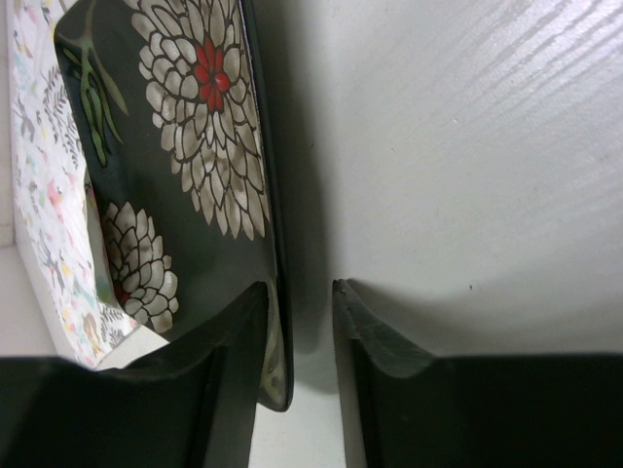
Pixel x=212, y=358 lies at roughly 8 centimetres from the camera.
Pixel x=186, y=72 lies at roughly 18 centimetres from the camera.
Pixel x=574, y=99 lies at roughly 8 centimetres from the camera.
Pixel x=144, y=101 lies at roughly 21 centimetres from the camera.
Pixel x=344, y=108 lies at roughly 13 centimetres from the camera.
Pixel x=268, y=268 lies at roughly 16 centimetres from the camera.
